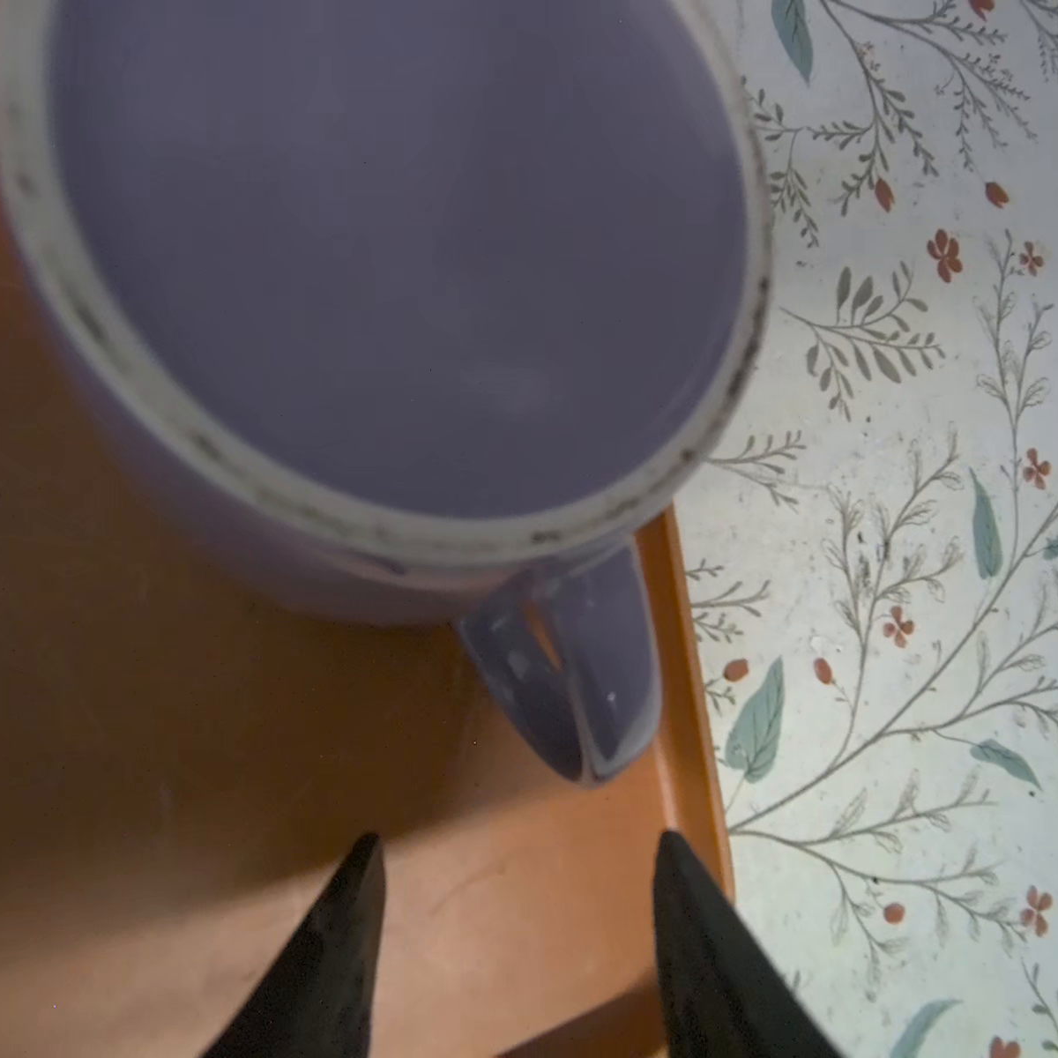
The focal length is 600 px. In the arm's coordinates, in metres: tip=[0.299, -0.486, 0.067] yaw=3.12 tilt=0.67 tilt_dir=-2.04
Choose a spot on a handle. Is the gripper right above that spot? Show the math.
Handle: at (584, 703)
Where the gripper would land: (448, 792)
Offset right in the picture ≈ 0.003 m
Offset up in the picture ≈ 0.027 m
Picture right, in the arm's axes = (cos(yaw), sin(yaw)) = (cos(3.12), sin(3.12)) = (-1.000, 0.022)
Picture up, in the arm's axes = (-sin(yaw), cos(yaw)) = (-0.022, -1.000)
Move = offset right × picture right + offset up × picture up = 0.003 × (-1.000, 0.022) + 0.027 × (-0.022, -1.000) = (-0.004, -0.027) m
Goal = tip + move = (0.299, -0.486) + (-0.004, -0.027) = (0.295, -0.513) m
Length of the move = √((-0.004)² + (-0.027)²) = 0.027 m
Lined up (within 0.02 m)? 0.027 ≥ 0.02, so no
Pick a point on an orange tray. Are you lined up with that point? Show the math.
Orange tray: at (32, 773)
Where the gripper would land: (448, 792)
Offset right in the picture ≈ -0.080 m
Offset up in the picture ≈ 0.010 m
Picture right, in the arm's axes = (cos(yaw), sin(yaw)) = (cos(3.12), sin(3.12)) = (-1.000, 0.022)
Picture up, in the arm's axes = (-sin(yaw), cos(yaw)) = (-0.022, -1.000)
Move = offset right × picture right + offset up × picture up = -0.080 × (-1.000, 0.022) + 0.010 × (-0.022, -1.000) = (0.080, -0.012) m
Goal = tip + move = (0.299, -0.486) + (0.080, -0.012) = (0.379, -0.498) m
Length of the move = √(0.080² + (-0.012)²) = 0.081 m
Lined up (within 0.02 m)? 0.081 ≥ 0.02, so no
